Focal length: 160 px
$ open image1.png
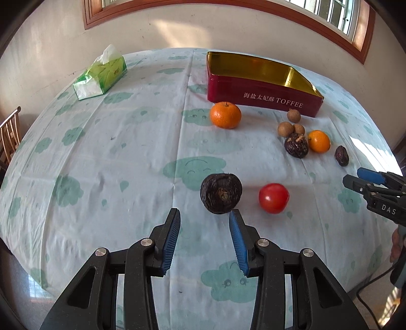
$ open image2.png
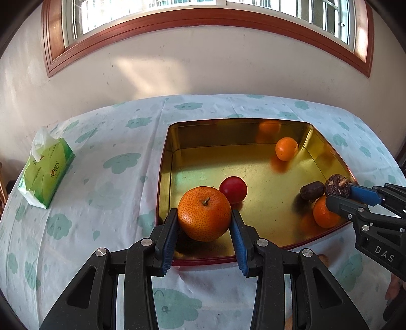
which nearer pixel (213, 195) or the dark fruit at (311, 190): Pixel (213, 195)
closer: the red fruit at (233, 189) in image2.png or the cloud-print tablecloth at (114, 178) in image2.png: The red fruit
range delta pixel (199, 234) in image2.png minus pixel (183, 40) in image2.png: -266 mm
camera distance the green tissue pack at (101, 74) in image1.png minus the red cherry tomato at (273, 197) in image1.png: 109 mm
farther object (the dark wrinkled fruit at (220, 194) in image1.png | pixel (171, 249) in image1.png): The dark wrinkled fruit at (220, 194) in image1.png
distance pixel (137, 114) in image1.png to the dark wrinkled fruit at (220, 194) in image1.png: 190 mm
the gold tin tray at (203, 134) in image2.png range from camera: 225 mm
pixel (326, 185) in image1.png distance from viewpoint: 167 mm
